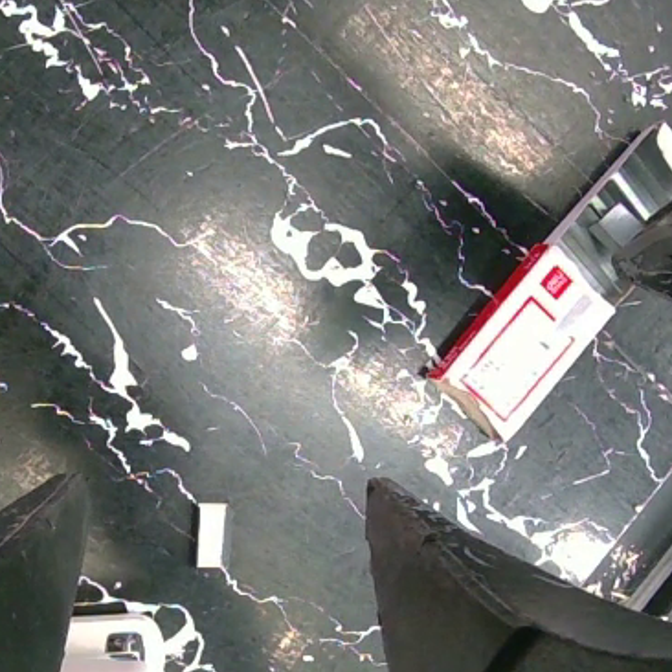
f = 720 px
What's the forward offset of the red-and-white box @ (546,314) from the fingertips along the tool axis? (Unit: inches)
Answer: It's 4.8 in.
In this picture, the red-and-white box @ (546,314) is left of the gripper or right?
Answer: Right, no doubt.
